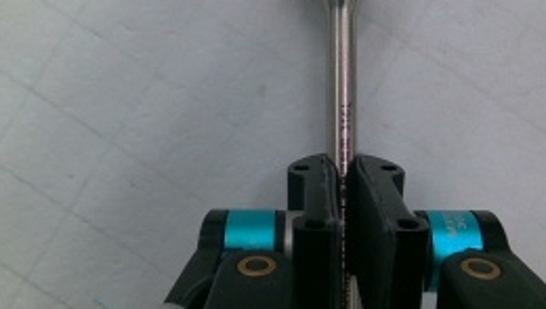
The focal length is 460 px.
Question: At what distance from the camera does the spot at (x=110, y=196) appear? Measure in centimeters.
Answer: Approximately 11 cm.

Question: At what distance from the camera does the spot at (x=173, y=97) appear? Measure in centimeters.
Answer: Approximately 11 cm.

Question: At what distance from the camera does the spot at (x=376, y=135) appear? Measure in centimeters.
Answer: Approximately 11 cm.

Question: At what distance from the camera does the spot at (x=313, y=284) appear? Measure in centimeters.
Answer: Approximately 7 cm.

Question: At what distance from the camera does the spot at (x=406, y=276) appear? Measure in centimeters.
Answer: Approximately 7 cm.

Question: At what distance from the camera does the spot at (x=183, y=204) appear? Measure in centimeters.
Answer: Approximately 11 cm.

